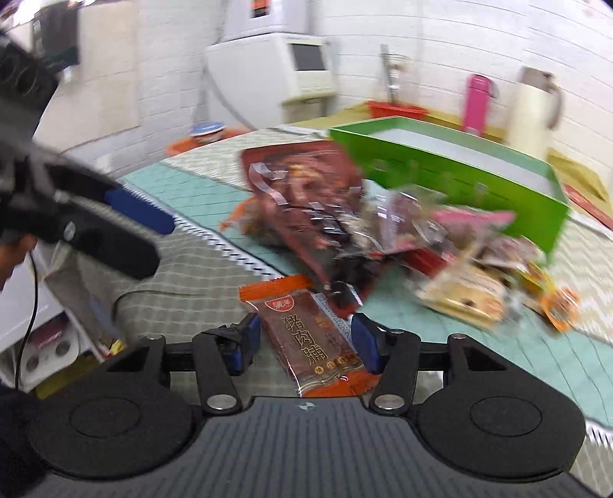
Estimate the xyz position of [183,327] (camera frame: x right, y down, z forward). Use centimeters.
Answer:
(-7.9, 5.0, 16.5)

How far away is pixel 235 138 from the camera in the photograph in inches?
22.32

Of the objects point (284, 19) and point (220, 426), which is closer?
point (220, 426)

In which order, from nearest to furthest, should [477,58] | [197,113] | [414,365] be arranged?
[414,365]
[477,58]
[197,113]

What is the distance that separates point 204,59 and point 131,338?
1.188 m

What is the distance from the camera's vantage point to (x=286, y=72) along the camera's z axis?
71.2cm

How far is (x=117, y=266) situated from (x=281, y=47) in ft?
2.718

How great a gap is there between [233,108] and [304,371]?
39.03 inches

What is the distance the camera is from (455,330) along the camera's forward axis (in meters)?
0.164

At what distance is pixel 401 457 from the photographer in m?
0.038

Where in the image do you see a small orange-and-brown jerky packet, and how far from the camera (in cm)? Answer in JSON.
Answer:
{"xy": [312, 339], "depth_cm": 14.1}

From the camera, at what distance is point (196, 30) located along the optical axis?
837 mm

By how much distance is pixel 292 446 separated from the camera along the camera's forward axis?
4.2 centimetres

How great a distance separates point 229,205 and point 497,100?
2.523 ft

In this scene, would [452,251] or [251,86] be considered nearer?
[452,251]

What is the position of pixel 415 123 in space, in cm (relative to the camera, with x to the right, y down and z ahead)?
(18.3, -21.4, 42.8)

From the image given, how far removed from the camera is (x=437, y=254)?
0.190 meters

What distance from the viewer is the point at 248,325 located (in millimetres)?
115
